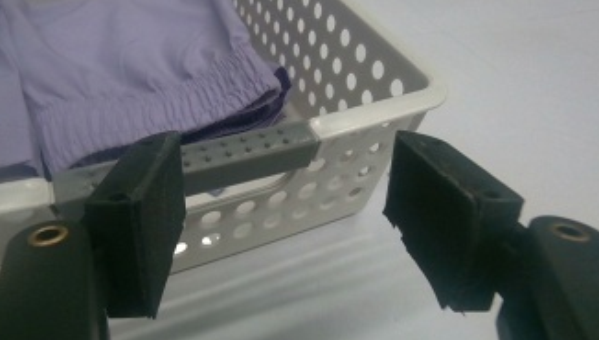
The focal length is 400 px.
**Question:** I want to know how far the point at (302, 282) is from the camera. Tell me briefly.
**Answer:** About 0.186 m.

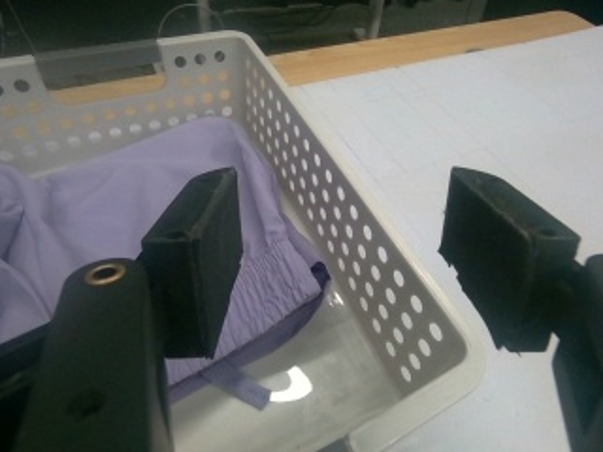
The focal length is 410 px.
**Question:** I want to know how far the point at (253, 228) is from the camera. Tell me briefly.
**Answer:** About 0.247 m.

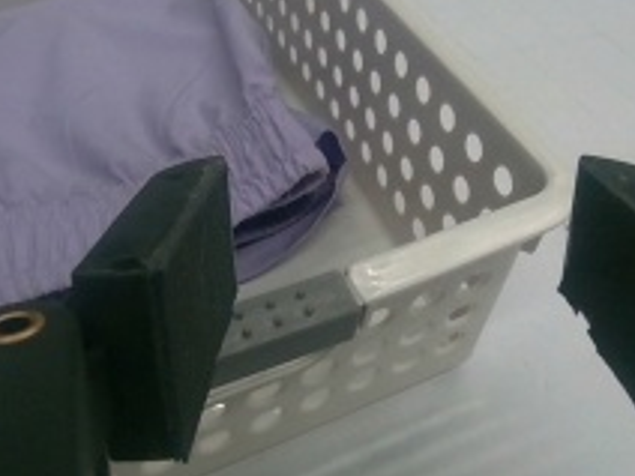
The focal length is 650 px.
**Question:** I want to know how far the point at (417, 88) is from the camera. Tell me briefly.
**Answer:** About 0.204 m.

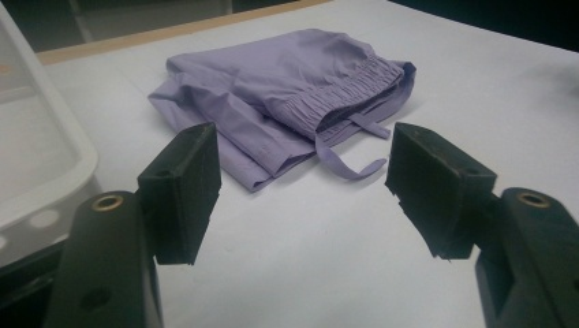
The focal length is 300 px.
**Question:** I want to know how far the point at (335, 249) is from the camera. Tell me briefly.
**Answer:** About 0.175 m.

